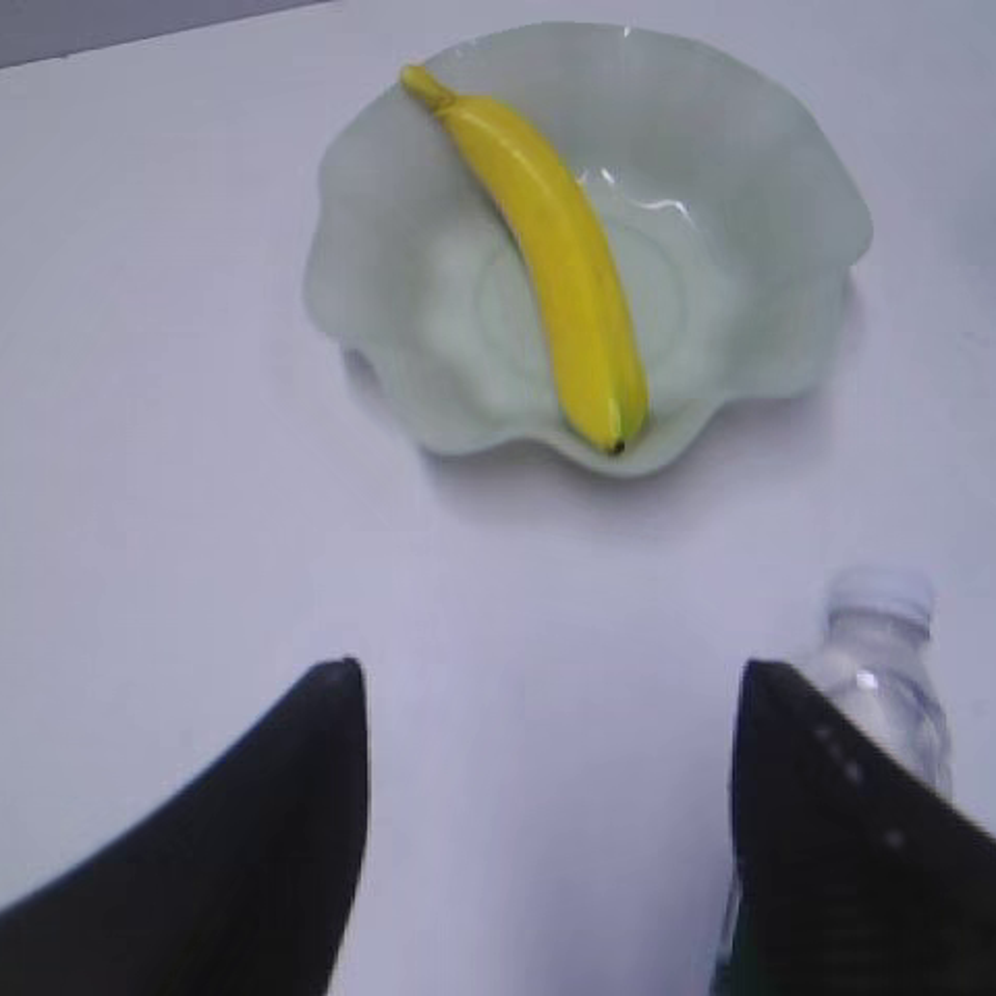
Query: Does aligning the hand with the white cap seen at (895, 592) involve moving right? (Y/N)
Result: Y
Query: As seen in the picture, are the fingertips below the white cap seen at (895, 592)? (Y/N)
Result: Y.
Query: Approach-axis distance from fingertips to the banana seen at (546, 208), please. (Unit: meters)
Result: Roughly 0.313 m.
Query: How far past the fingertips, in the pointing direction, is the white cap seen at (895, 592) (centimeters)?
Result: Around 22.9 cm forward.
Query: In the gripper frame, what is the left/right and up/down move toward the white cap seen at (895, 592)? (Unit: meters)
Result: The gripper should go 0.129 m right and 0.101 m down.
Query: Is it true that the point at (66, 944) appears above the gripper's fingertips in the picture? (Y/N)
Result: N.
